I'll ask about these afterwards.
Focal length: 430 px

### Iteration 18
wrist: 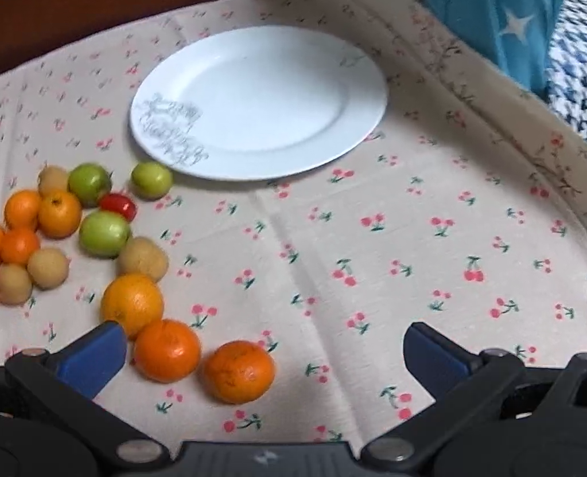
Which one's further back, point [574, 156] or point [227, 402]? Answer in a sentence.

Comparing point [227, 402] and point [574, 156], the more distant object is point [574, 156].


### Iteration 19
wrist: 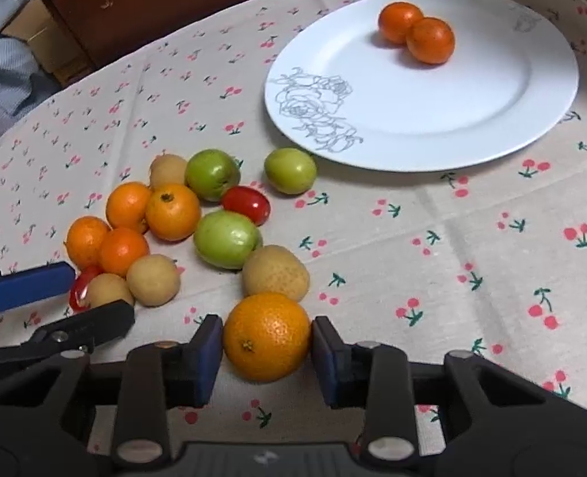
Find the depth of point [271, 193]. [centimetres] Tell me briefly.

Point [271, 193] sits 23.7 cm from the camera.

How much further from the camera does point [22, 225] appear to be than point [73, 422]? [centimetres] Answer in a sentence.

Measured from the camera, point [22, 225] sits behind point [73, 422] by 24.0 cm.


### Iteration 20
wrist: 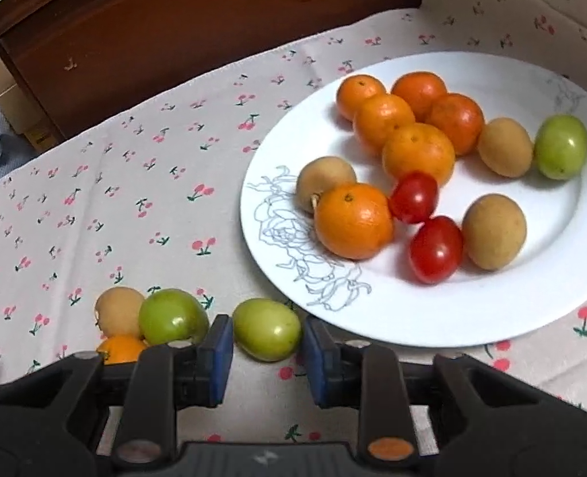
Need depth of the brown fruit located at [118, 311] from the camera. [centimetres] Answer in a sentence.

In camera coordinates, the brown fruit located at [118, 311] has a depth of 18.6 cm.

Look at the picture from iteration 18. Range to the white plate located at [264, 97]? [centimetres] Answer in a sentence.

Seen from the camera, the white plate located at [264, 97] lies at a depth of 33.6 cm.

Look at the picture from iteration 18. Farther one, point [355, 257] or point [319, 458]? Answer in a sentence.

From the camera's viewpoint, the farther of point [355, 257] and point [319, 458] is point [355, 257].

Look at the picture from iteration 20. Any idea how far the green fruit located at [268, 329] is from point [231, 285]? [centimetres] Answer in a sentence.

The 3D distance between the green fruit located at [268, 329] and point [231, 285] comes to 5.8 cm.

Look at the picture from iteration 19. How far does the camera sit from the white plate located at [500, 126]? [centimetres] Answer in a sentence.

Along the camera's viewing axis, the white plate located at [500, 126] is 19.8 cm out.

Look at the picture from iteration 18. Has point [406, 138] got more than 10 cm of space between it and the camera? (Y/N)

Y

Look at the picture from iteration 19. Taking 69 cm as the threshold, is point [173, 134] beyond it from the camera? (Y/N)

N

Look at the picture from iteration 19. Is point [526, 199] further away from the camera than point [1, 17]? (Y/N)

N

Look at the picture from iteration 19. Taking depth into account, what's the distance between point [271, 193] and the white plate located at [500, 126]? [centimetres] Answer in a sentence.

The 3D distance between point [271, 193] and the white plate located at [500, 126] comes to 13.1 cm.

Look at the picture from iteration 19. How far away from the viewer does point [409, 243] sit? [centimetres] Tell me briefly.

The camera is separated from point [409, 243] by 18.9 cm.

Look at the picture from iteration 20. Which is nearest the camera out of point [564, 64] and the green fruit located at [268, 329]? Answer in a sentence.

Of point [564, 64] and the green fruit located at [268, 329], the lower depth value goes to the green fruit located at [268, 329].

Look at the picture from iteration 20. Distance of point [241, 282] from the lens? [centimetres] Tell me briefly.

In camera coordinates, point [241, 282] has a depth of 20.4 cm.

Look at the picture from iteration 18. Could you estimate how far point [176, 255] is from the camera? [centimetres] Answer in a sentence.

From where the picture was taken, point [176, 255] is about 25.5 cm away.

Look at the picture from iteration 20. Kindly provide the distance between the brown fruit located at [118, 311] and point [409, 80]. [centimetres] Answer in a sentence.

distance from the brown fruit located at [118, 311] to point [409, 80] is roughly 19.2 cm

